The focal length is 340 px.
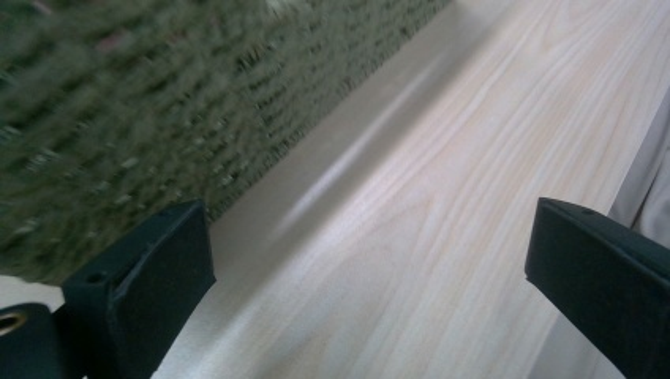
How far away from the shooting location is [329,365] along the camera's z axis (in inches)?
4.97

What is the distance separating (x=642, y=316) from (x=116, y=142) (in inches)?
4.59

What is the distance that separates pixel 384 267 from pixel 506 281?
0.053 metres

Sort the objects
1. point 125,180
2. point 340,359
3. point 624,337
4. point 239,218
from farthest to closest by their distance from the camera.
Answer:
point 239,218 → point 340,359 → point 125,180 → point 624,337

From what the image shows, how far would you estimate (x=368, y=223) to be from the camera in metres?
0.153

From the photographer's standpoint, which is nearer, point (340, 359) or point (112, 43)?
point (112, 43)

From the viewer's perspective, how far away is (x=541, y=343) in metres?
0.136

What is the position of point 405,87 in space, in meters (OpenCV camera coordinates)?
(0.039, -0.057, 0.191)

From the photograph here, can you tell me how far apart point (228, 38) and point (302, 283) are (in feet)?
0.305

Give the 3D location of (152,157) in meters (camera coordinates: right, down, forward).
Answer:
(-0.051, -0.009, 0.095)

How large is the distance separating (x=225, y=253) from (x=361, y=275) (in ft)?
0.187

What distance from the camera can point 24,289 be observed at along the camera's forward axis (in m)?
0.128

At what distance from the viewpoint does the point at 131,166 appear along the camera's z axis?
91mm

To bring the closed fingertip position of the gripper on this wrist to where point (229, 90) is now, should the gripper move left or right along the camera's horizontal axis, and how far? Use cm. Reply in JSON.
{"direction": "left", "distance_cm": 4.2}

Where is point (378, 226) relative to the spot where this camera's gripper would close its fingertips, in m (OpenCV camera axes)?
(0.009, 0.009, 0.039)

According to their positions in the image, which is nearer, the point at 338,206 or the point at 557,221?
the point at 557,221

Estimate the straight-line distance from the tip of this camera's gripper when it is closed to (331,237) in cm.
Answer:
3.9

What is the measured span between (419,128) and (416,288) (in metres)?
0.082

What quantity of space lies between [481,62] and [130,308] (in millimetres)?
213

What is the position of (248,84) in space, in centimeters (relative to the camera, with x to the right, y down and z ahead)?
(-2.8, -3.4, 11.1)

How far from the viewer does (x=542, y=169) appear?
17.3cm

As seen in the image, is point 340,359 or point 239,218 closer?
point 340,359

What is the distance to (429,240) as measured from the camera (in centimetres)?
15.1

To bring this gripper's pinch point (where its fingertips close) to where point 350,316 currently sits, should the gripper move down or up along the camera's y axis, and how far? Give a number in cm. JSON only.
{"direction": "down", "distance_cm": 4.2}

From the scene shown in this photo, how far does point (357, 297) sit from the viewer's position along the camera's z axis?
138 millimetres

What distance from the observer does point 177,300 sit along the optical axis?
0.076 m

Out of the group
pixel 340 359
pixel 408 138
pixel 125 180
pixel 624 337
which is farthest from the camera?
pixel 408 138
